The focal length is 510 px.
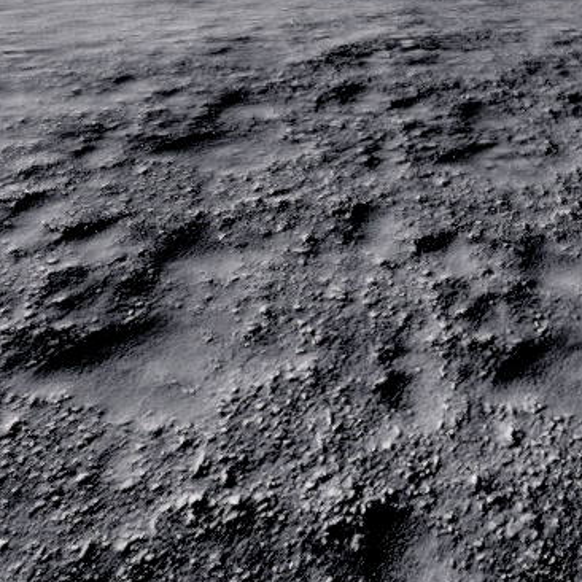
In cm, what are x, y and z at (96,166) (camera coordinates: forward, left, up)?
(752, 262, 165)

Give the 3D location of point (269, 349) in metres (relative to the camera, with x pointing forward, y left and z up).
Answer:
(4.84, 0.18, -0.57)

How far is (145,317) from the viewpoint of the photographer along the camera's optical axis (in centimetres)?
522

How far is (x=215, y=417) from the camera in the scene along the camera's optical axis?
14.0 ft

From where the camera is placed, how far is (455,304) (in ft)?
17.2

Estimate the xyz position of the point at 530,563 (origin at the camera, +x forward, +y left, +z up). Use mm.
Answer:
(3243, -1687, -1925)

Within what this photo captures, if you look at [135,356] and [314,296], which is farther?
[314,296]

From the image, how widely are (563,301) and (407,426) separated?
249 centimetres

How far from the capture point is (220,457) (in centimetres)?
398

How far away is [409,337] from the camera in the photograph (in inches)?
193

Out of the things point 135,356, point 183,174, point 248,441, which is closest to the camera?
point 248,441

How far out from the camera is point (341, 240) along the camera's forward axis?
6.12 metres

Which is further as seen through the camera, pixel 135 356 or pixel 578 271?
pixel 578 271

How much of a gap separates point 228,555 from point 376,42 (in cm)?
1142

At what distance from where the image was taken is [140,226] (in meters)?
6.40

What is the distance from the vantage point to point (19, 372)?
15.5 ft

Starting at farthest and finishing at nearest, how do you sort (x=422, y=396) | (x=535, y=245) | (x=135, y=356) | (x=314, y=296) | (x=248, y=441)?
(x=535, y=245), (x=314, y=296), (x=135, y=356), (x=422, y=396), (x=248, y=441)

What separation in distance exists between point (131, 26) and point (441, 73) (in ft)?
23.1

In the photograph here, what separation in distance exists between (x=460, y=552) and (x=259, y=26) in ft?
40.9

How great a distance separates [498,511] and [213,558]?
2.10m

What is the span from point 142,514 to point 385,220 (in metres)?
4.38

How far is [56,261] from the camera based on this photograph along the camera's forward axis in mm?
5928

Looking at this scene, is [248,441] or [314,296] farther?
[314,296]
